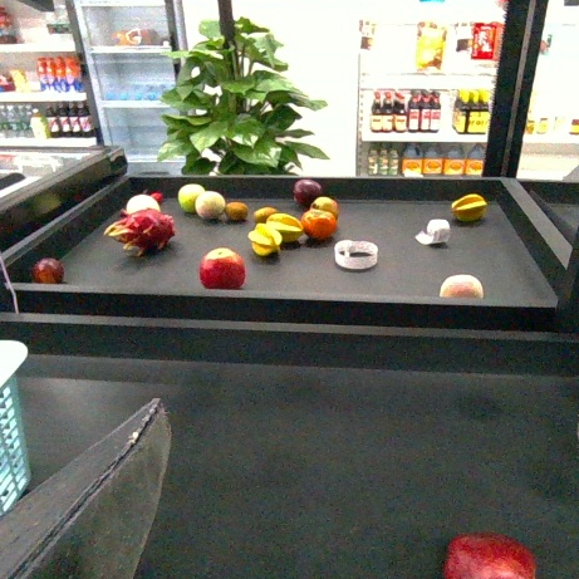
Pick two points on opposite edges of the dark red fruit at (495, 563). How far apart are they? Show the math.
Physical size ≈ 8.7 cm
Endpoints: (443, 563), (535, 563)
Size in pixels = 535 - 443 = 92 px
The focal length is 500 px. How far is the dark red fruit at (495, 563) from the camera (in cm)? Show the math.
Distance = focal length × physical size / size in pixels = 500 × 8.7 / 92 = 47.3 cm
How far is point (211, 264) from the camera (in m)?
1.02
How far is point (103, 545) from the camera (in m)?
0.07
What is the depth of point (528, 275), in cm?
105.9
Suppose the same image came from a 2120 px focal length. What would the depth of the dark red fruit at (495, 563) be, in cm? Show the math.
Distance = focal length × physical size / size in pixels = 2120 × 8.7 / 92 = 200.5 cm
